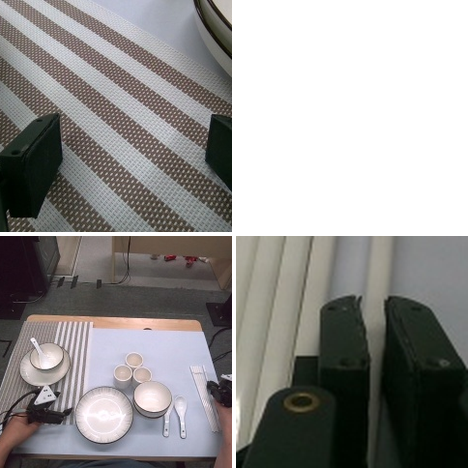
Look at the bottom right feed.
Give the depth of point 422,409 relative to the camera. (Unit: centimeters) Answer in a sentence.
From where the picture was taken, point 422,409 is about 7.6 centimeters away.
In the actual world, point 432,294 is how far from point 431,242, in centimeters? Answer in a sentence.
Taking depth into account, point 432,294 and point 431,242 are 1.9 centimeters apart.
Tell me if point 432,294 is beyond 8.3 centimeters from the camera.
Yes
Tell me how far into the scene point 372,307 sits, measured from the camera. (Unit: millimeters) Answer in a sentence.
The estimated depth of point 372,307 from the camera is 109 millimeters.
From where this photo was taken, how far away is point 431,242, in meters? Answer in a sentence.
From the lens, point 431,242 is about 0.134 meters away.
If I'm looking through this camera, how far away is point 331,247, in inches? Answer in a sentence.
Along the camera's viewing axis, point 331,247 is 4.9 inches out.
